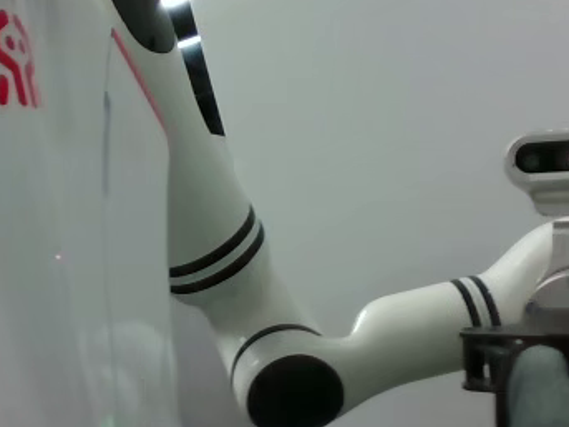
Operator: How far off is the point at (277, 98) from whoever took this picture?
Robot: Looks like 91.6 cm.
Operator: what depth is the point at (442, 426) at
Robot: Depth: 86.9 cm.
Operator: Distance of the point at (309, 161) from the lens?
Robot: 90.8 cm from the camera.
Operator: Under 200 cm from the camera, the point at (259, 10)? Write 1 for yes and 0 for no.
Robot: 1
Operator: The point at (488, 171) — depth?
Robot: Somewhere near 85.2 cm.
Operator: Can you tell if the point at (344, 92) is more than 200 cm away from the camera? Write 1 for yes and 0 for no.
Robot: 0
